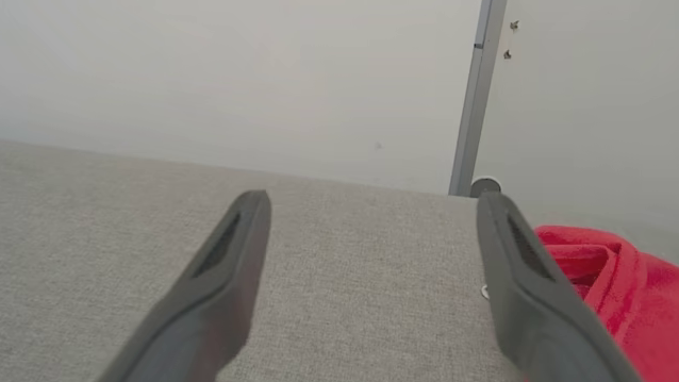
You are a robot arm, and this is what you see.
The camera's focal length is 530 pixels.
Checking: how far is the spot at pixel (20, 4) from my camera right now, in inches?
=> 25.4
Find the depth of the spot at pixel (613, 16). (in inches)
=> 23.6
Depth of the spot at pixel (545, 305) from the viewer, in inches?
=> 3.1
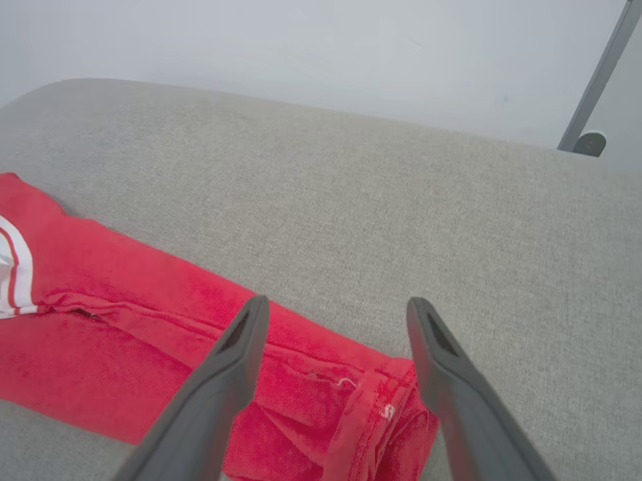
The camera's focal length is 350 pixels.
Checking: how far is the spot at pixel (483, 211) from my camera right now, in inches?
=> 11.7
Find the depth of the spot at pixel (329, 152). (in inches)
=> 14.4
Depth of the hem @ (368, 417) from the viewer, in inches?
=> 6.4
